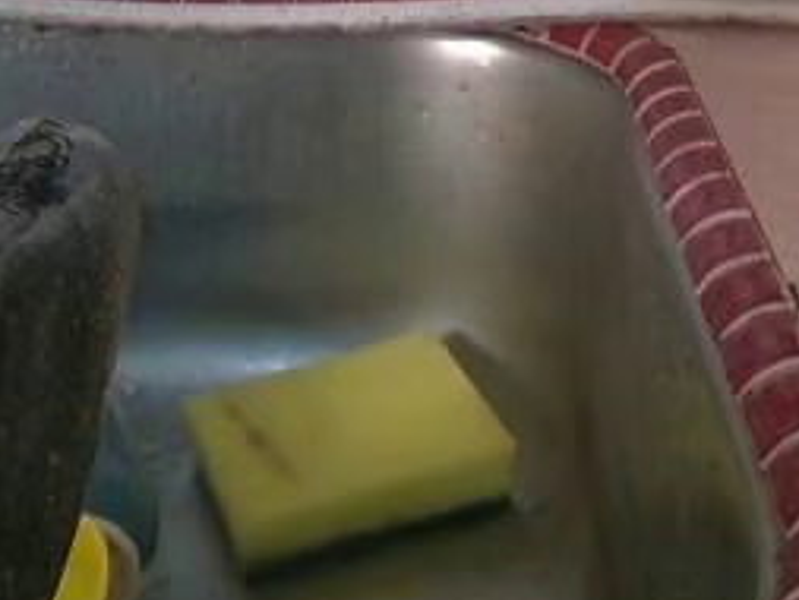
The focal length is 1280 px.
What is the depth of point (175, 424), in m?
0.439
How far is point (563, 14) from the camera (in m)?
0.409
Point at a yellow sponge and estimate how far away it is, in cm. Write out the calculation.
Pixel: (355, 443)
Endpoints: (212, 486), (488, 406)
Size in the image = √((488 - 212)² + (486 - 406)²) = 287 px
Actual size ≈ 9.2 cm
Distance from the camera = focal length × actual size / size in the image = 1280 × 9.2 / 287 = 41.0 cm
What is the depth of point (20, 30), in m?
0.424
